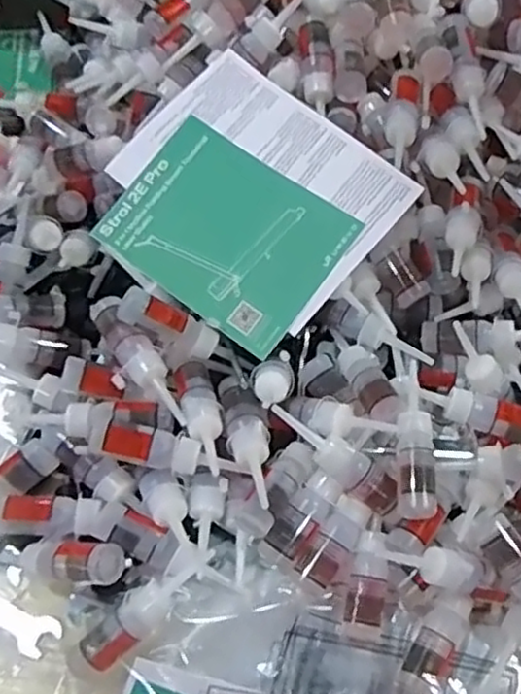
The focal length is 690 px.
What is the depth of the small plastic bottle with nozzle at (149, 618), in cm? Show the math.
Edge pixels: (81, 672), (200, 554)
True size ≈ 10.7 cm
Size in pixels = sqrt((200 - 81)^2 + (672 - 554)^2) = 168 px
Distance = focal length * true size / size in pixels = 690 * 10.7 / 168 = 43.9 cm
